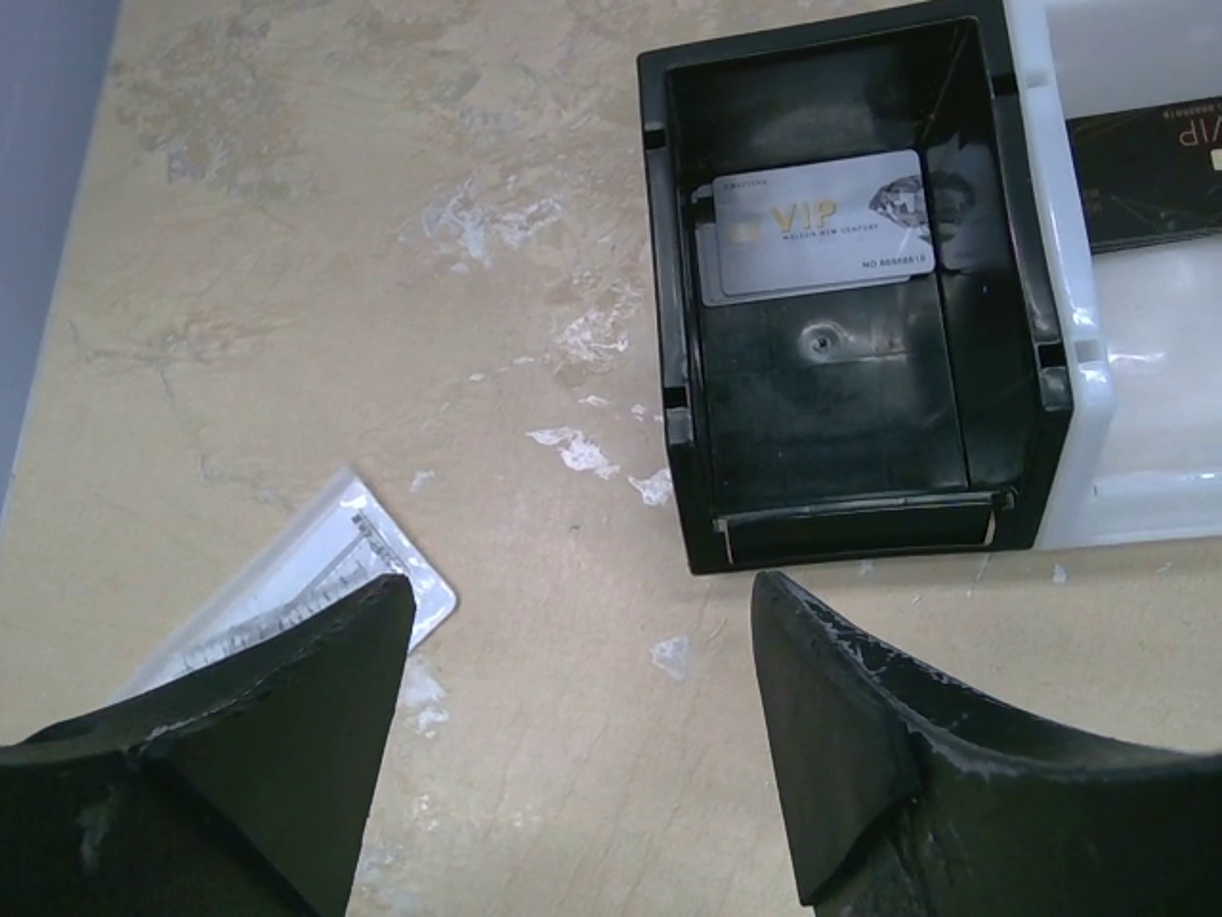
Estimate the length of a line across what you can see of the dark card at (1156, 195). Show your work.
Physical size ≈ 5.3 cm
Edges: (1144, 110), (1164, 242)
Size in pixels = sqrt((1164 - 1144)^2 + (242 - 110)^2) = 134 px
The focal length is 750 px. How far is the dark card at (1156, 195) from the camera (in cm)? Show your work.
Depth = focal length * physical size / size in pixels = 750 * 5.3 / 134 = 29.7 cm
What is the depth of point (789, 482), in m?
0.30
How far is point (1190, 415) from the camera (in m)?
0.28
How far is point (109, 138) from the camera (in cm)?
38.8
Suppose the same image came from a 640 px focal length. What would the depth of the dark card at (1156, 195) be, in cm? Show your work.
Depth = focal length * physical size / size in pixels = 640 * 5.3 / 134 = 25.3 cm
